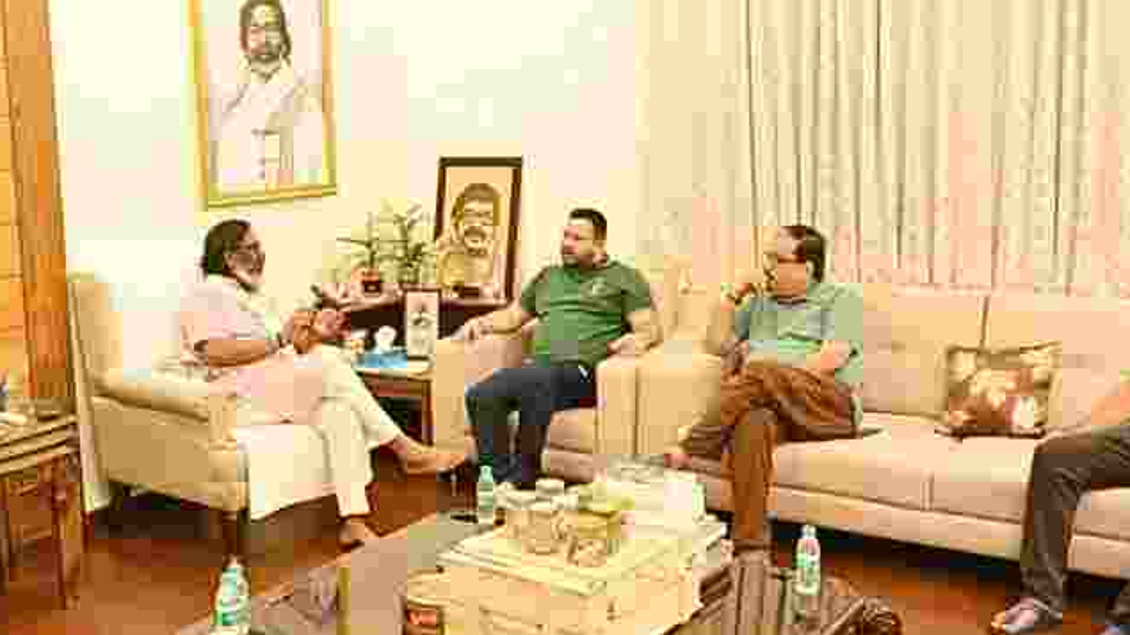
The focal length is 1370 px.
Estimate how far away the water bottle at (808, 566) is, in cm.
295.5
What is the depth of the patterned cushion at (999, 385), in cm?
423.0
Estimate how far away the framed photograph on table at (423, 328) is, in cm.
548.4
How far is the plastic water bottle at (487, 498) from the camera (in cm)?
344.2
